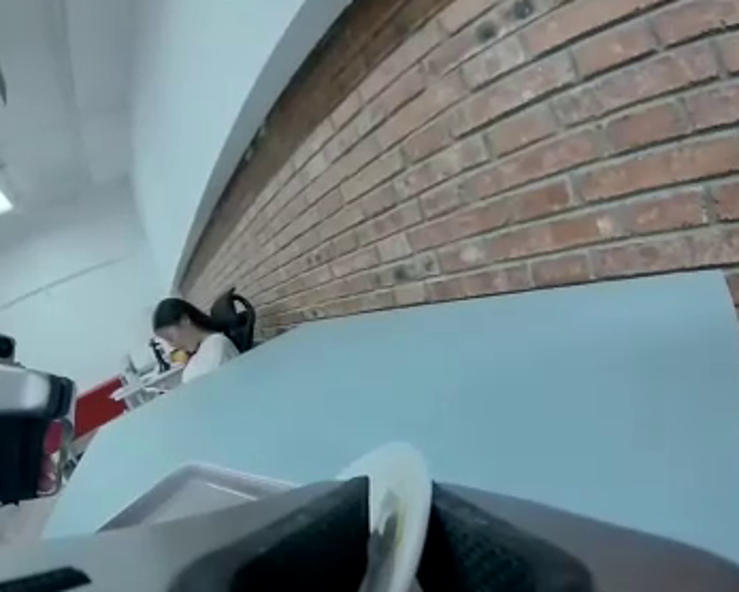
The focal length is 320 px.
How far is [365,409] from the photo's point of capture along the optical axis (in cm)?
34.8

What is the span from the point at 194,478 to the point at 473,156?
610mm

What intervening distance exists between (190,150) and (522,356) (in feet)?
4.885

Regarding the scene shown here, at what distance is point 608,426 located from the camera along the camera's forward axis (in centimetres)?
17.4

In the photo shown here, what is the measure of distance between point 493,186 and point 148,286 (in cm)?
423.3

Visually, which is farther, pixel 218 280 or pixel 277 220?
pixel 218 280

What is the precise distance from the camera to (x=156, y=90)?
142.7cm

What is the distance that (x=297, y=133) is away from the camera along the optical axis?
2.920 feet

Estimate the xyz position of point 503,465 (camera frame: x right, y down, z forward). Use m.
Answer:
(0.089, 0.113, 0.188)

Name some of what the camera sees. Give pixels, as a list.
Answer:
- brick wall (731, 92)

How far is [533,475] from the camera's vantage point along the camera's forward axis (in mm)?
168

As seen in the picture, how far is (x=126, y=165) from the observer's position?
10.277 ft

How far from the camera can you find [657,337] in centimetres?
23.9

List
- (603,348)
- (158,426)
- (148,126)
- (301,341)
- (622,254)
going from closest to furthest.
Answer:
(603,348) < (622,254) < (158,426) < (301,341) < (148,126)

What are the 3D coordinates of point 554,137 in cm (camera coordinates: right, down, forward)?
(27.2, -24.3, 41.8)

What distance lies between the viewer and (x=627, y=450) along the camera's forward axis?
0.148m

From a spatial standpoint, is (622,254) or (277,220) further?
(277,220)

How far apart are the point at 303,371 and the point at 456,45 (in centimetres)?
64.1
